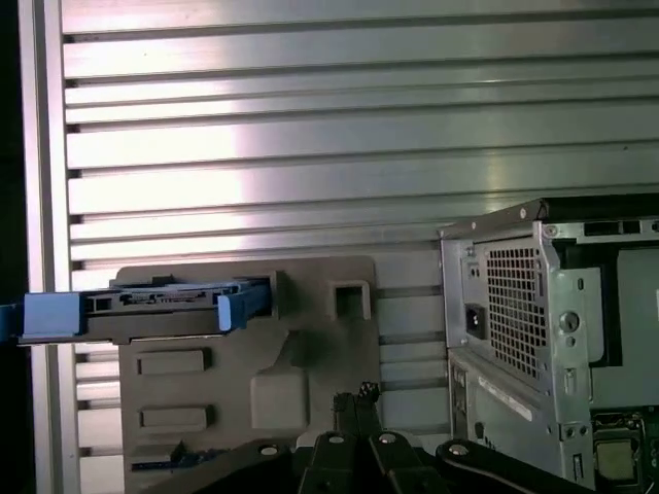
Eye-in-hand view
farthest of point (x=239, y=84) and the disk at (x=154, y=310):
point (x=239, y=84)
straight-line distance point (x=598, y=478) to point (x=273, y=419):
29.6 centimeters
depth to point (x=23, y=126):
35.7 centimeters
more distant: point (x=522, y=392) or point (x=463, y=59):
point (x=463, y=59)
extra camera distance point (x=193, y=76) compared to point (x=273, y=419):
15.2 centimeters
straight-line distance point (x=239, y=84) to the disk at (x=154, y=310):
23.5 centimeters
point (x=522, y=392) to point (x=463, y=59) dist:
28.2 centimeters
